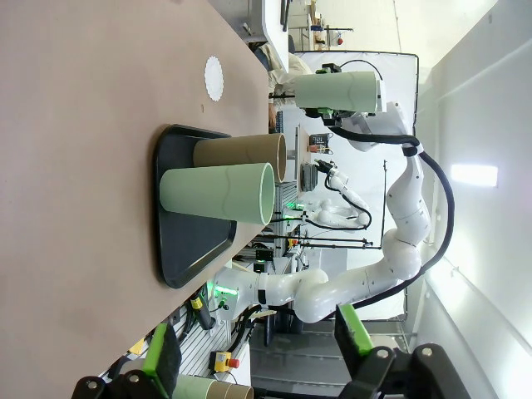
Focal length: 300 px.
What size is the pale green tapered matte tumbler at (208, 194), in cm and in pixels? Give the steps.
True span ≈ 16.2 cm
Edges: (160, 194), (273, 194)
Span in pixels = 273 − 160 = 113 px
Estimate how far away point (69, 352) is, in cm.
24.6
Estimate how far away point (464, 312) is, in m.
2.556
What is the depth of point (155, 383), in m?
0.086
